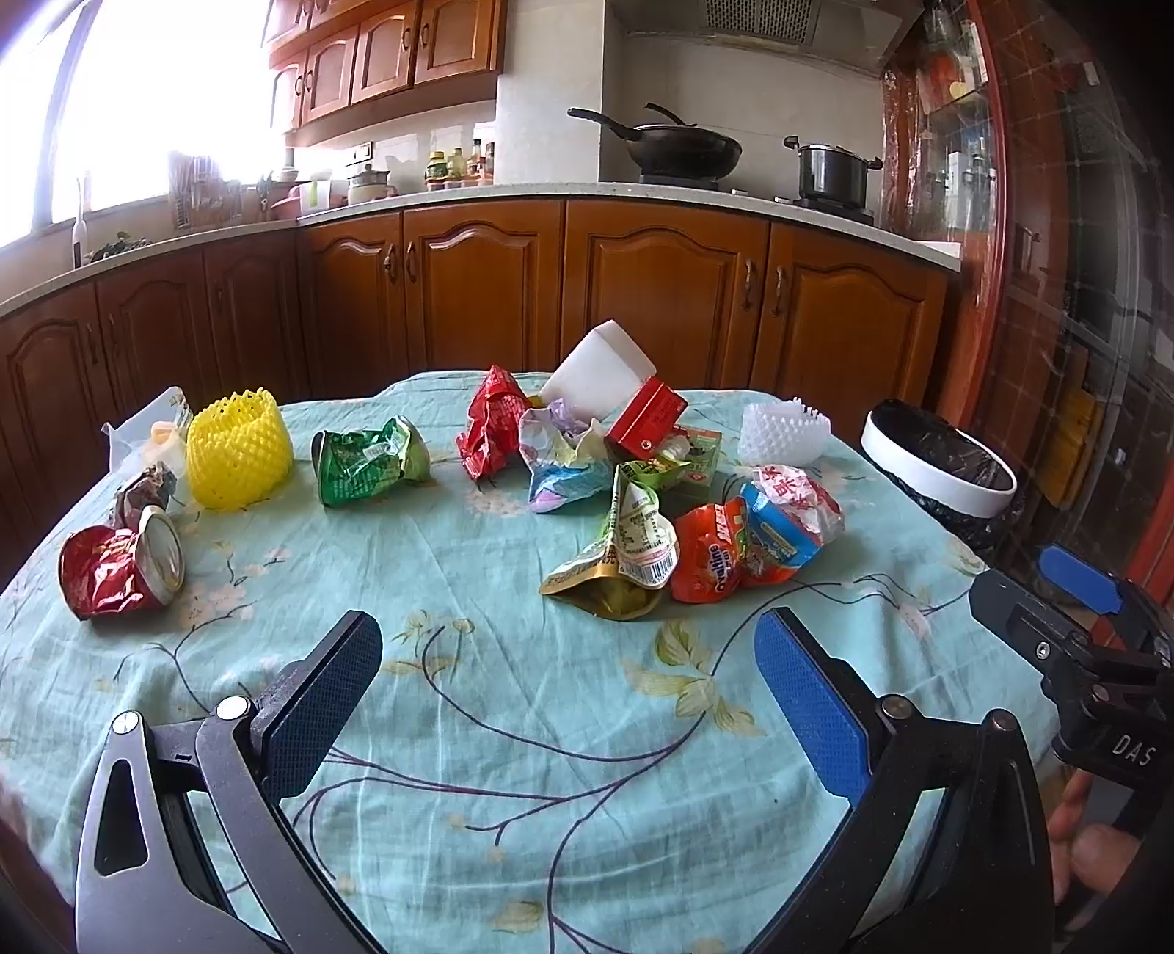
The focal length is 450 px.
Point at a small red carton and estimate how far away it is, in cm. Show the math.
Location: (646, 423)
Endpoints: (628, 404), (668, 434)
Span in the image = √((668 - 628)² + (434 - 404)²) = 50 px
True span ≈ 3.1 cm
Depth = focal length × true span / span in the image = 450 × 3.1 / 50 = 27.9 cm
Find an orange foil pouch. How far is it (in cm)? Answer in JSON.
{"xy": [709, 562], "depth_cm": 22.5}
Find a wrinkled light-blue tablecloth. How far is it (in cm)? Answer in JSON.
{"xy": [470, 734], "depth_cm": 15.5}
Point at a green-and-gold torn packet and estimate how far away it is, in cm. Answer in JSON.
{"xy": [624, 558], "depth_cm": 20.6}
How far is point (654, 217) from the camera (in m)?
0.839
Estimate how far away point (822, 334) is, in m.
0.843
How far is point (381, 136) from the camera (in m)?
1.368
